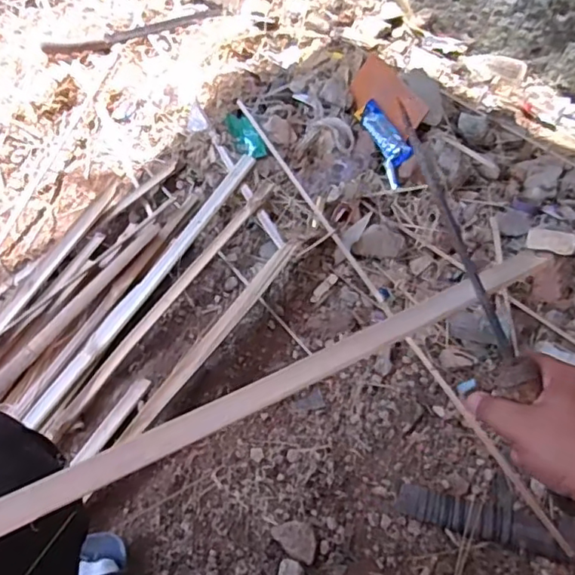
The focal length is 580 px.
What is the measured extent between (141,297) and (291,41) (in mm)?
751

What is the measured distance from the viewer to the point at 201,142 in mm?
1110

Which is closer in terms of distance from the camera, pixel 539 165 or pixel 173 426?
pixel 173 426

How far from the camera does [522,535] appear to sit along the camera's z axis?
78.3 cm

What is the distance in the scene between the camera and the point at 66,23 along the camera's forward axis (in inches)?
48.93

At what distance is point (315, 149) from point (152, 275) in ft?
1.305

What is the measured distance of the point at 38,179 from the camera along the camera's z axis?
3.591 ft

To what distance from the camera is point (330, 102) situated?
1.164 m

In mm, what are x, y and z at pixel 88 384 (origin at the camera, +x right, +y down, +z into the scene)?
(-290, 142, 840)

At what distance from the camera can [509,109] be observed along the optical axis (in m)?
1.278

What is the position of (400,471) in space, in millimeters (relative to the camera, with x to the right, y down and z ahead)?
(164, 268, 838)

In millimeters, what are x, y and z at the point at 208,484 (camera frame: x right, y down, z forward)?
(-110, 275, 803)

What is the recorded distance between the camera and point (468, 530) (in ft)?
2.574

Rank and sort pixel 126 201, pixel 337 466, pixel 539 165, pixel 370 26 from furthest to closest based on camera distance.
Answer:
pixel 370 26 → pixel 539 165 → pixel 126 201 → pixel 337 466

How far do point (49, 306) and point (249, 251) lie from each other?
34.4cm

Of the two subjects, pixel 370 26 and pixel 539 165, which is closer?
pixel 539 165

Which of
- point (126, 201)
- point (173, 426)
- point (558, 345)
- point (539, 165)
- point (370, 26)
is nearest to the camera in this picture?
point (173, 426)

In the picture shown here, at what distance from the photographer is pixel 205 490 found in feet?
2.618

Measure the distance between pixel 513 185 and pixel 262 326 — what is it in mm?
593

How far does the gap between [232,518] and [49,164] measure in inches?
29.34

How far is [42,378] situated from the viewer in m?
0.843

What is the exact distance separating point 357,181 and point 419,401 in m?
0.417

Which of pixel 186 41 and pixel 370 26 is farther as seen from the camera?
pixel 370 26
